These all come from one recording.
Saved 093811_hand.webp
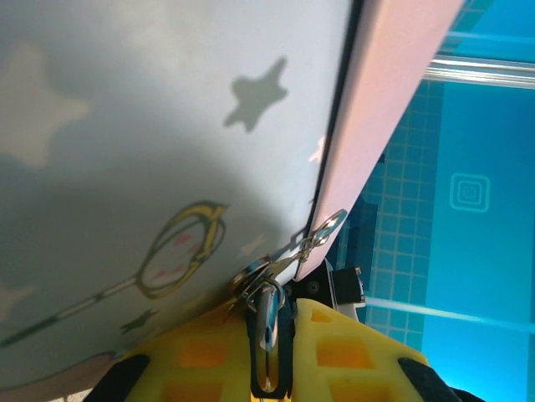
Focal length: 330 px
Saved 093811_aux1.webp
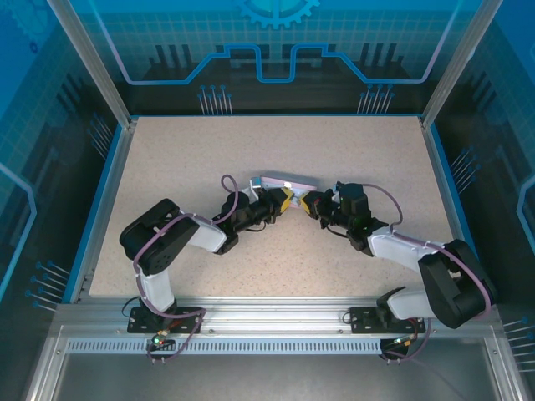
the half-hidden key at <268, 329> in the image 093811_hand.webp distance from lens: 6 cm
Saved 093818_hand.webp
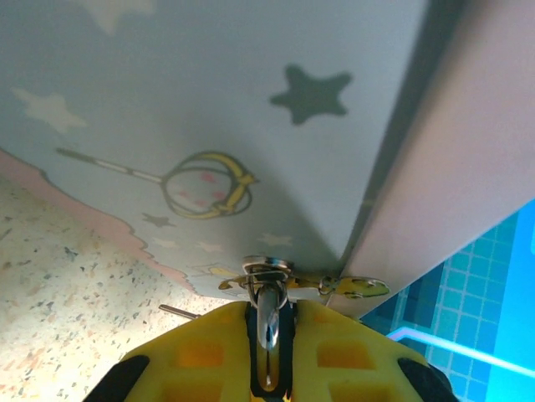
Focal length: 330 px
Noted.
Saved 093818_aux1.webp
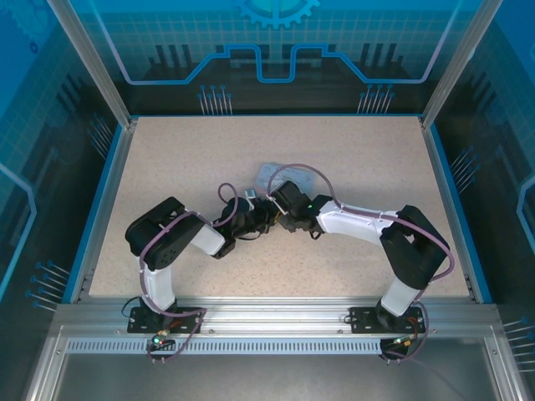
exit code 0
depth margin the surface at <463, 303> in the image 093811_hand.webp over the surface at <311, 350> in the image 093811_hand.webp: 56 cm
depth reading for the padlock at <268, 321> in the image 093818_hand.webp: 7 cm
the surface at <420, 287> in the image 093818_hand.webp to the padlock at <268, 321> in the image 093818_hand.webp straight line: 66 cm
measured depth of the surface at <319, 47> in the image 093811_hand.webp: 4 cm
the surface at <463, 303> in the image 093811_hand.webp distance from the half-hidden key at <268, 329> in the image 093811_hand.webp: 70 cm
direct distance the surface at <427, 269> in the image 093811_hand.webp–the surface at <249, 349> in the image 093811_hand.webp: 66 cm
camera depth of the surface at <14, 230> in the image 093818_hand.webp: 8 cm
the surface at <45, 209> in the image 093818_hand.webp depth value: 9 cm
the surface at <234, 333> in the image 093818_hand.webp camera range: 7 cm
